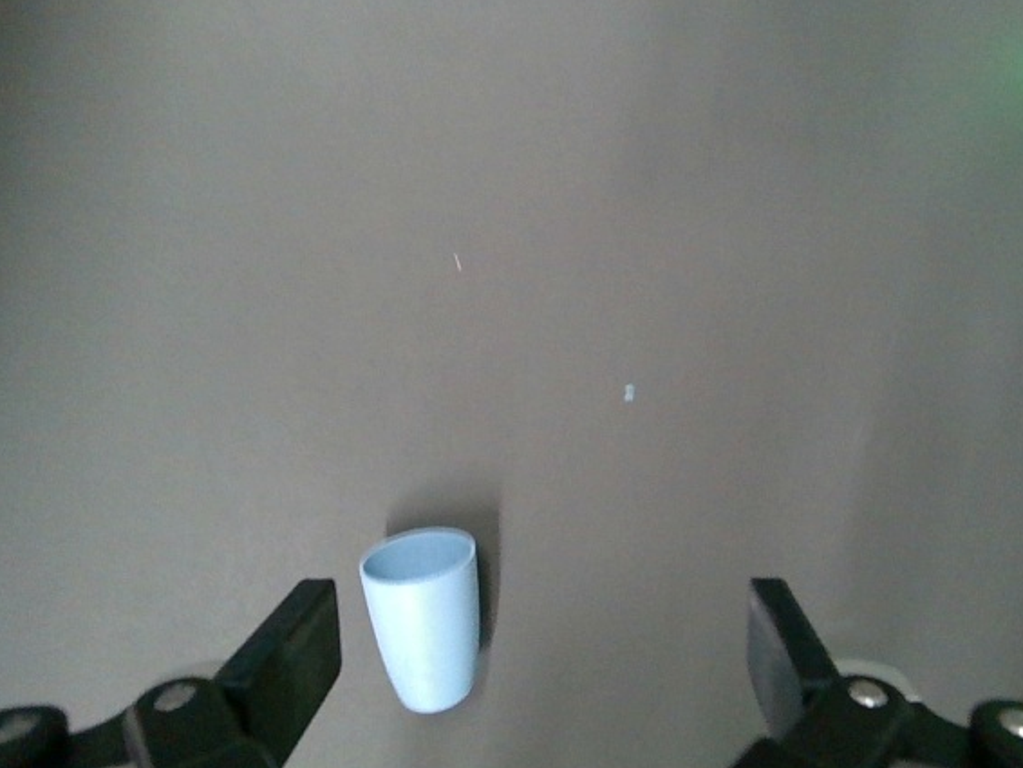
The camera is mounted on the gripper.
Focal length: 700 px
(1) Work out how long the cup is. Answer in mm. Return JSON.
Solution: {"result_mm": 134}
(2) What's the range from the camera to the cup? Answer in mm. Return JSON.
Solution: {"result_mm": 470}
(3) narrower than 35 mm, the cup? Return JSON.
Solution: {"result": false}
